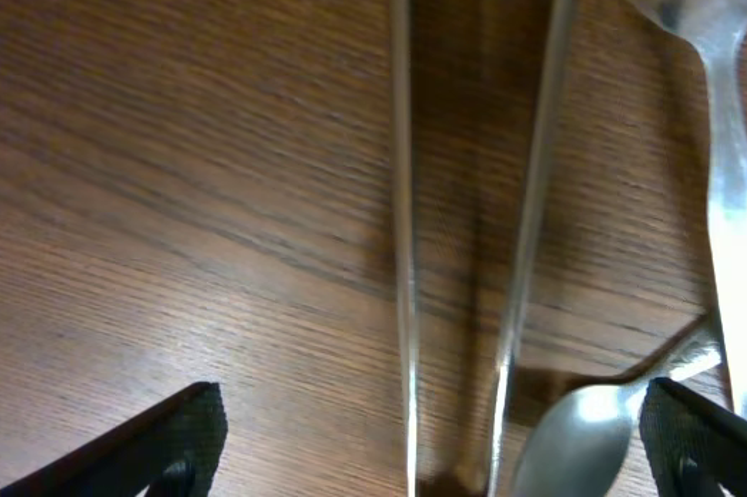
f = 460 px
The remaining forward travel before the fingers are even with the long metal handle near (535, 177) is 3.3 cm.
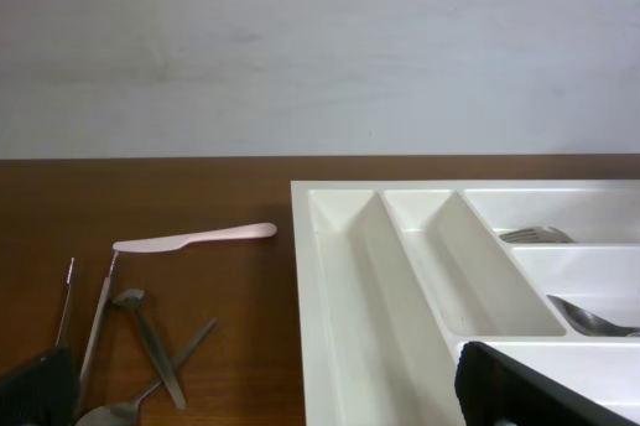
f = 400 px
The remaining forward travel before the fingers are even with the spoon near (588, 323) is 18.2 cm.
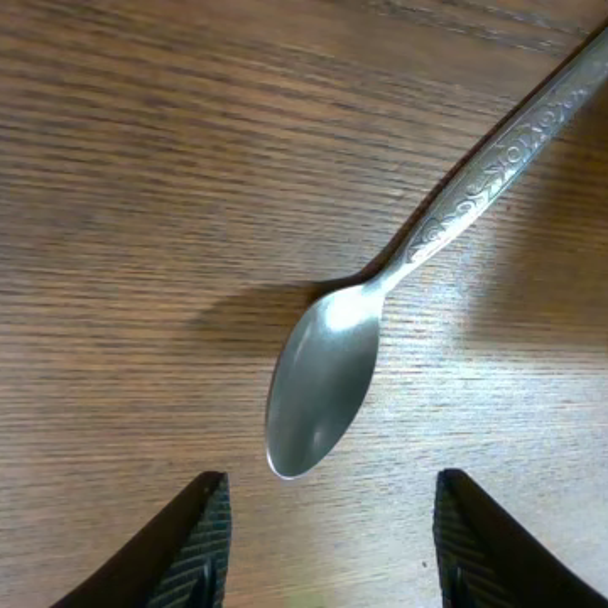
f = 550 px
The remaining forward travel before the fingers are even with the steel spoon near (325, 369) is 3.9 cm.
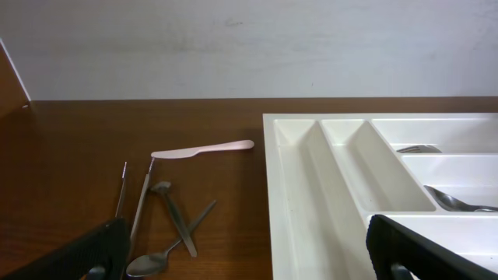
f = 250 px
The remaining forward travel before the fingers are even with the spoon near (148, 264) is 10.5 cm.
